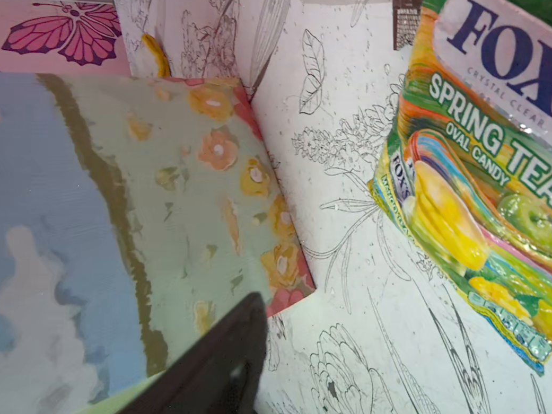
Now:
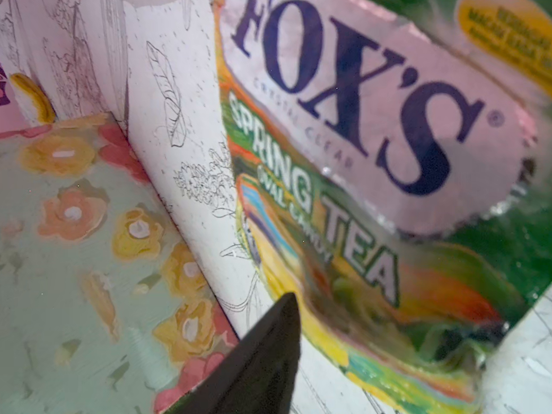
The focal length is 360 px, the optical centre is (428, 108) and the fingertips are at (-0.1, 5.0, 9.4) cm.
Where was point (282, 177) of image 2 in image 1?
[473, 130]
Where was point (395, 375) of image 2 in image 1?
[527, 269]
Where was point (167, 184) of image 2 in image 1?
[282, 143]
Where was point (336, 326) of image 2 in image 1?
[490, 233]
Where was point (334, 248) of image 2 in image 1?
[512, 175]
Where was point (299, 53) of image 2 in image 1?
[512, 57]
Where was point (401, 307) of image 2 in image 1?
out of view
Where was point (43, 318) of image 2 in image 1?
[197, 222]
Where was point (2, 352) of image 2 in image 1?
[174, 239]
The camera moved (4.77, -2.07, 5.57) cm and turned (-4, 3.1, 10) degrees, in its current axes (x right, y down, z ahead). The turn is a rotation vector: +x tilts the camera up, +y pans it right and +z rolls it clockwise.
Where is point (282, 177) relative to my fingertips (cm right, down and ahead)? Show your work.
Same point in image 1: (473, 130)
Lens distortion: small
Corrected for the turn = (473, 130) rotated by (4, -3.1, -10) degrees = (454, 99)
Disparity in x = 454 − 282 = 172 px
Pixels from centre = 454 − 428 = 26 px
Depth = (focal length × move right − pixels from centre × move ahead) / disparity = (360 × 4.77 − 26 × 5.57) / 172 = (1717.2 − 144.82) / 172 = 1572.38 / 172 = 9.1 cm
Right of the camera = (x − centre x) × depth / focal length = (282 − 428) × 9.1 / 360 = -3.7 cm
Down from the camera = (y − centre y) × depth / focal length = (177 − 108) × 9.1 / 360 = 1.7 cm
From the fingertips = (right, down, depth) − fingertips = (-3.7, 1.7, 9.1) − (-0.1, 5.0, 9.4) = (-3.6, -3.3, -0.3) cm
If I closed now, would that point be between the fingertips? no
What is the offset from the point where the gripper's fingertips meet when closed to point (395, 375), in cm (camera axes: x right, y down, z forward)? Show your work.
Same point in image 1: (527, 269)
Lens distortion: small
Corrected for the turn = (527, 269) rotated by (4, -3.1, -10) degrees = (527, 221)
Disparity in y = 221 − 375 = -154 px
Pixels from centre = 221 − 108 = 113 px
Depth = (focal length × move down − pixels from centre × move ahead) / disparity = (360 × (-2.07) − 113 × 5.57) / (-154) = (-745.2 − 629.41) / (-154) = -1374.61 / (-154) = 8.9 cm
Right of the camera ≈ -0.8 cm
Down from the camera ≈ 6.2 cm
From the fingertips = (right, down, depth) − fingertips = (-0.8, 6.2, 8.9) − (-0.1, 5.0, 9.4) = (-0.7, 1.2, -0.5) cm
If I closed now, would that point be between the fingertips? yes
